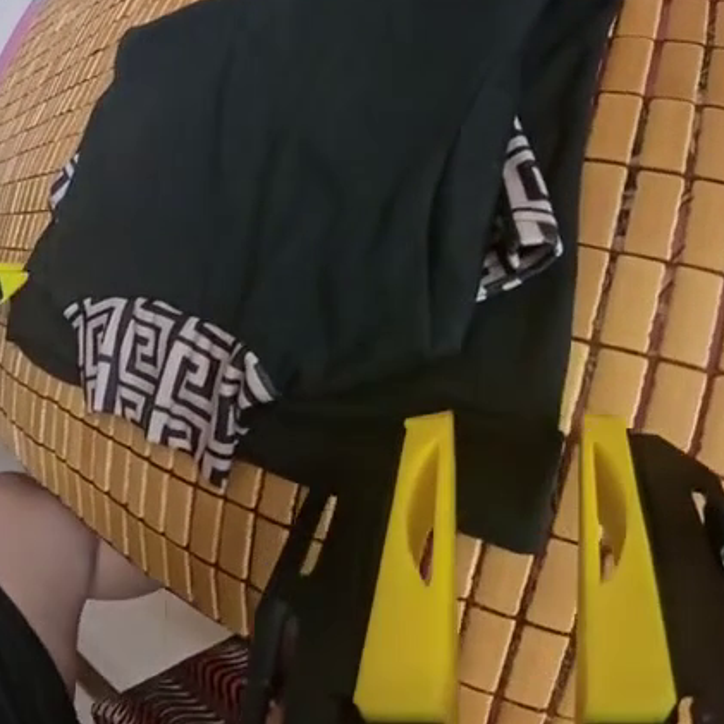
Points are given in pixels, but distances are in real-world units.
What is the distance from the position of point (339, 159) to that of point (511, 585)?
0.720ft

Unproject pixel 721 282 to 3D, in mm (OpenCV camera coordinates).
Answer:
(137, -36, 152)

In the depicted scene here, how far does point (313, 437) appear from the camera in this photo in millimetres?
236

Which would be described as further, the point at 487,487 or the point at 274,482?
the point at 274,482

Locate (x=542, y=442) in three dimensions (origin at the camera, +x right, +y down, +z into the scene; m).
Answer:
(0.070, 0.032, 0.179)

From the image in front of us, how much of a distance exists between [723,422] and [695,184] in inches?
3.99

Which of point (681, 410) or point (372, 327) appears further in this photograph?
point (372, 327)

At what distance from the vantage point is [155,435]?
296 millimetres

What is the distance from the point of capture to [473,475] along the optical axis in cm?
19.1

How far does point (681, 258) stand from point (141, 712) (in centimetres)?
56.6

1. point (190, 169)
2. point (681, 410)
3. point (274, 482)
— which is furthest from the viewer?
point (190, 169)

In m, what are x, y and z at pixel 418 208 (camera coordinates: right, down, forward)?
(0.023, -0.069, 0.214)

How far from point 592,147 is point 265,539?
24.8 cm

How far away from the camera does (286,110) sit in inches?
10.78

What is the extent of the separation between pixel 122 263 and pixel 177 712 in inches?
15.57

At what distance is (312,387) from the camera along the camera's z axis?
9.33 inches

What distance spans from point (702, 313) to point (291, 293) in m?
0.189

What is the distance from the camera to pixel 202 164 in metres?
0.307

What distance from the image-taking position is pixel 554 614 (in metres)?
0.168

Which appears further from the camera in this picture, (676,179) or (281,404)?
(281,404)

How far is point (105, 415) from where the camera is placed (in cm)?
33.8

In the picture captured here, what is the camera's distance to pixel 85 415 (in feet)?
1.158

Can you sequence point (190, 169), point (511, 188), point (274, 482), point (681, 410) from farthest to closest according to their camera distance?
point (190, 169), point (274, 482), point (511, 188), point (681, 410)
